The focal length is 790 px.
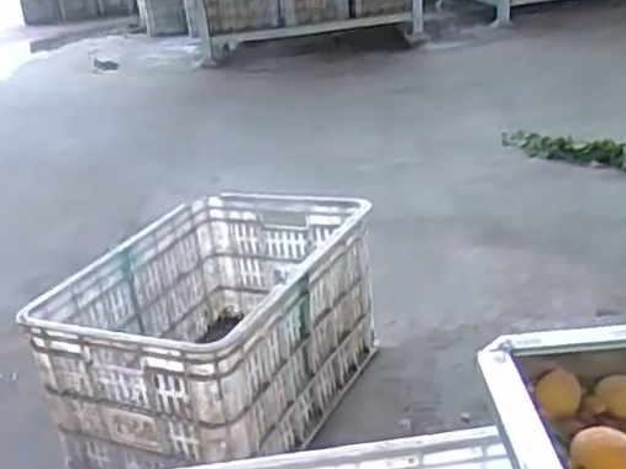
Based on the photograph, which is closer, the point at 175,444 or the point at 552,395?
the point at 552,395

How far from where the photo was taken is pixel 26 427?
1.372 meters

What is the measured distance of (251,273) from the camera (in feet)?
5.175

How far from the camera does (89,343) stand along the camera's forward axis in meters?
1.084

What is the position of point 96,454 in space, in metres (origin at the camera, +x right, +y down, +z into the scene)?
(-0.336, 0.342, 1.187)

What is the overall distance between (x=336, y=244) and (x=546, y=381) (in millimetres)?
755

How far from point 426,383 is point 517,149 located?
1.319 metres

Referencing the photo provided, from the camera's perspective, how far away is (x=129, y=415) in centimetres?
109.7

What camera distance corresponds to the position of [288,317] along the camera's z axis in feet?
3.796

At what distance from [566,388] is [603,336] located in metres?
0.045

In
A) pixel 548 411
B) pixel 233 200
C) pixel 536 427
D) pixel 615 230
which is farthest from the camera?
pixel 615 230

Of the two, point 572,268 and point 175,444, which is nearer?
point 175,444

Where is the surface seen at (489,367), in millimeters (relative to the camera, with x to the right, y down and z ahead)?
(118, 90, 544)

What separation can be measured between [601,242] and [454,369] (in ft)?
2.614

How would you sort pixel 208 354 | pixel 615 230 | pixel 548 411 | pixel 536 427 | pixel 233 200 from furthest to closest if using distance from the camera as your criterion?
pixel 615 230 > pixel 233 200 > pixel 208 354 > pixel 548 411 > pixel 536 427

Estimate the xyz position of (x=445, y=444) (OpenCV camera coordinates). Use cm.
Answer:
(12.6, 20.4, 76.8)

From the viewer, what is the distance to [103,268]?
1.272m

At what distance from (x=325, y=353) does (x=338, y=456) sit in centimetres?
54.4

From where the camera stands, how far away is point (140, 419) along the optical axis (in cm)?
109.5

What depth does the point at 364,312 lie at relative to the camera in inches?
56.74

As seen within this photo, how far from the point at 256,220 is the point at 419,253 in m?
0.504

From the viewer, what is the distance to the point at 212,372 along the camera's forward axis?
1001 millimetres

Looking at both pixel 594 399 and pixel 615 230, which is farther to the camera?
pixel 615 230
